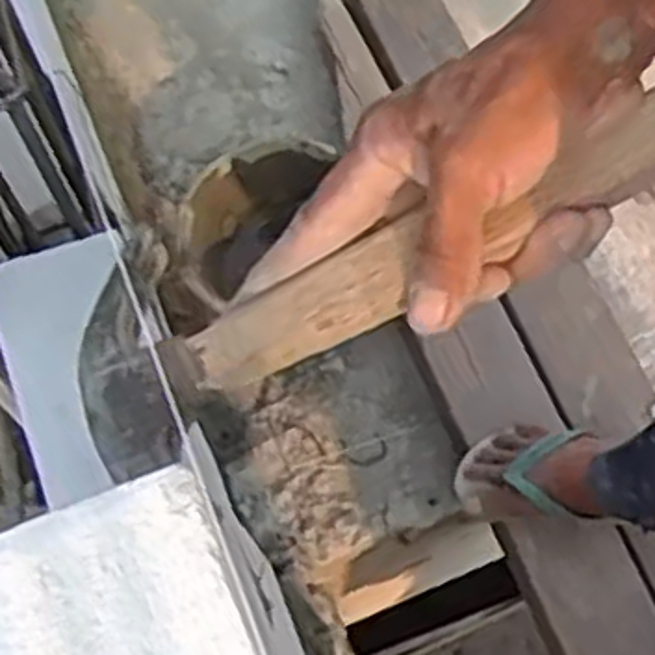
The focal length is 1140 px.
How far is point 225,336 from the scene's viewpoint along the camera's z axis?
45.4cm

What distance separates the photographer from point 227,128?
1.59m

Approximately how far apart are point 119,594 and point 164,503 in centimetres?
2.8

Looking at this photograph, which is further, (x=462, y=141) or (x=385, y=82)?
(x=385, y=82)

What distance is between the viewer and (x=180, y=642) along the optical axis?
32.0 centimetres

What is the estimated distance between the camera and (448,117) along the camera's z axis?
41.4 centimetres

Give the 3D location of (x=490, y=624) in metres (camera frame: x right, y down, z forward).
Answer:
(0.397, 0.718, 2.782)

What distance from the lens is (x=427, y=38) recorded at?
153.2cm

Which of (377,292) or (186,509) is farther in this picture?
(377,292)

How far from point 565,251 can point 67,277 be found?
280 mm

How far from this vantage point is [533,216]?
0.44m

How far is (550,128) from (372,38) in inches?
45.26

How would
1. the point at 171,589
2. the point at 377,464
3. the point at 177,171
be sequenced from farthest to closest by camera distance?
1. the point at 177,171
2. the point at 377,464
3. the point at 171,589

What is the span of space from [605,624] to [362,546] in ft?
0.95

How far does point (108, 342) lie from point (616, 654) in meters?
0.95

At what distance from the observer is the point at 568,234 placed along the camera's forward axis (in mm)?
439

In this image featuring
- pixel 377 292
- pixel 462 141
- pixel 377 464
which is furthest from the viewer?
pixel 377 464

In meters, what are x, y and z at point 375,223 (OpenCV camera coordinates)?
(0.020, -0.042, 0.458)

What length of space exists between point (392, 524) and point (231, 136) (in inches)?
23.31

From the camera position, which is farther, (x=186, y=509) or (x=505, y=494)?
(x=505, y=494)

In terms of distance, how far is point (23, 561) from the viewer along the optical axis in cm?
33.1

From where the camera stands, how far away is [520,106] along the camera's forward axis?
15.84 inches

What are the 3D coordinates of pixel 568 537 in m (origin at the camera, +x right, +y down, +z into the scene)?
(0.269, 0.233, 1.267)
